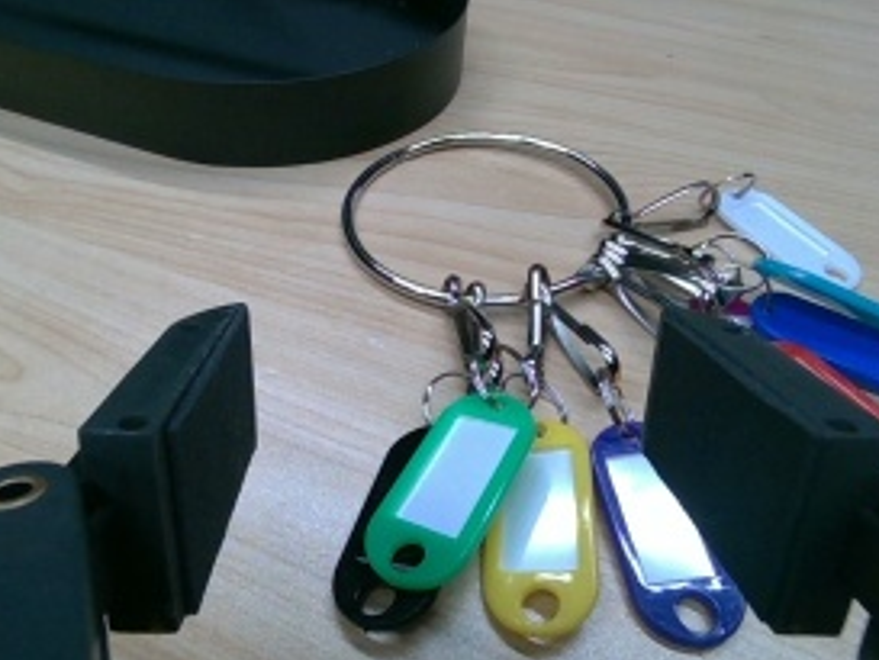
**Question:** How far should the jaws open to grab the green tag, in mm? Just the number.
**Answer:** 20

